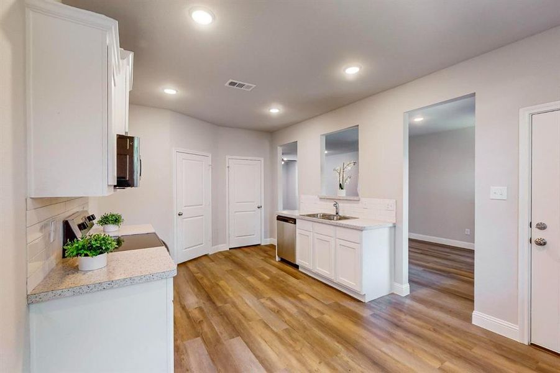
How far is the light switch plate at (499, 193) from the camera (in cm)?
227.1
